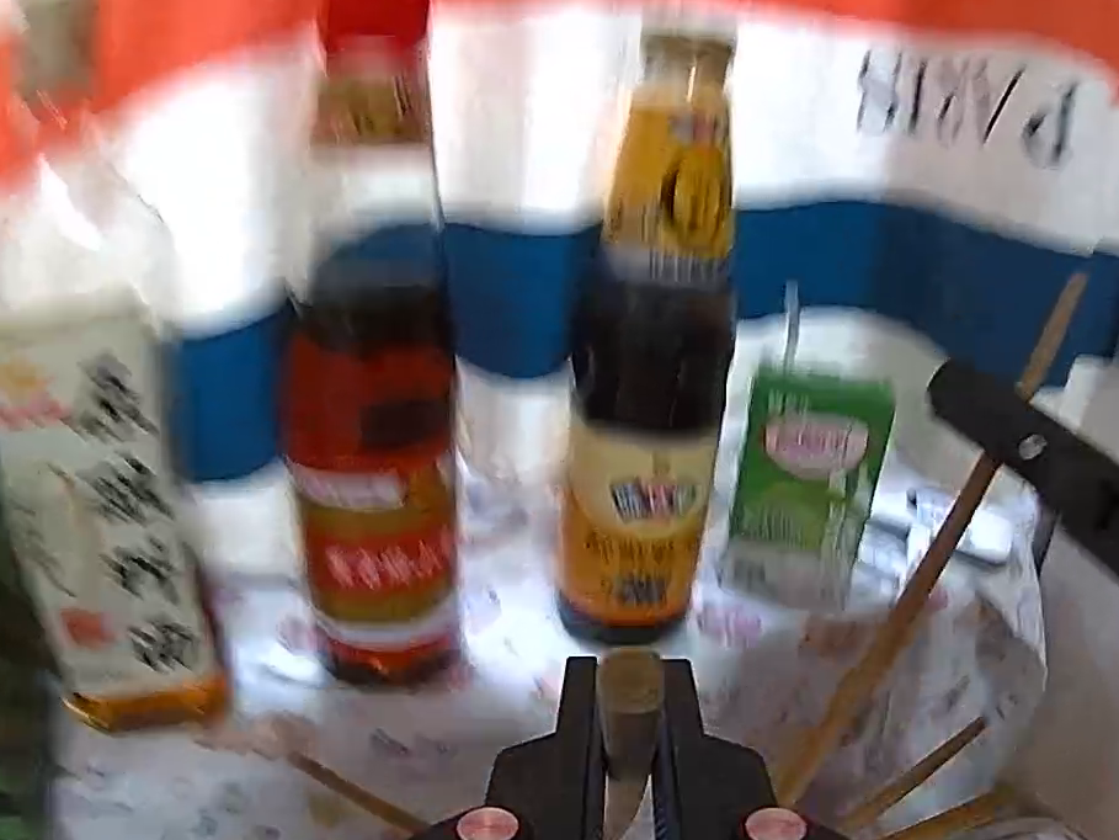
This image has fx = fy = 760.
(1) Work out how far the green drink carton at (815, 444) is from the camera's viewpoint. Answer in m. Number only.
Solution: 0.328
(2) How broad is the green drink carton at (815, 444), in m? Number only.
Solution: 0.063
